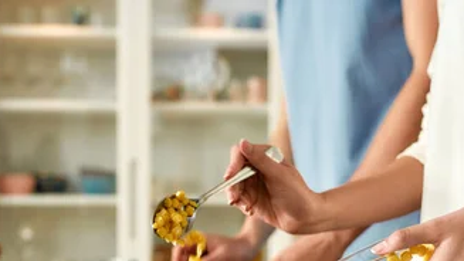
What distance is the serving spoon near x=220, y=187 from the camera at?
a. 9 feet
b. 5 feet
b.
